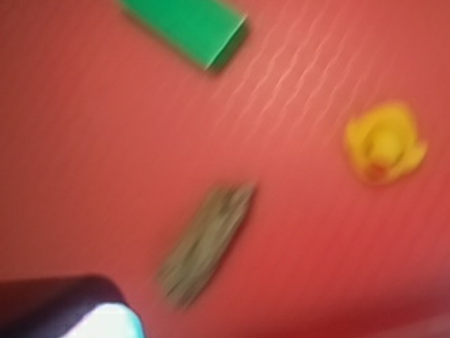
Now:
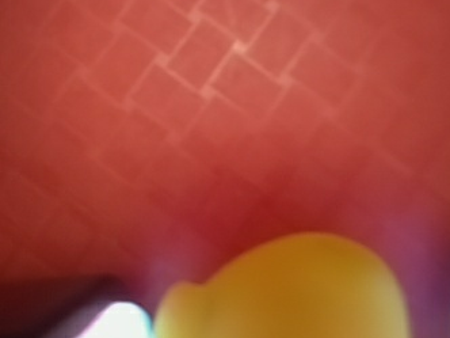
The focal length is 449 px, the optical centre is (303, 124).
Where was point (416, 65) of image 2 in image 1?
[414, 51]
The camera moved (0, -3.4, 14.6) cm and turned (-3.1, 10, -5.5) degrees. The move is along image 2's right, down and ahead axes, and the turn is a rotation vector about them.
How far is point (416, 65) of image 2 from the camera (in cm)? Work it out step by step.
Match in image 1: (414, 51)
Lens distortion: small
With the camera's turn undone = (414, 51) rotated by (3.1, -10, 5.5) degrees = (342, 35)
Disparity in x = 342 - 416 = -74 px
Pixels from centre = 342 - 303 = 39 px
Depth = (focal length * move right - pixels from centre * move ahead) / disparity = (449 * 0 - 39 * 14.6) / (-74) = (0 - 569.4) / (-74) = -569.4 / (-74) = 7.7 cm
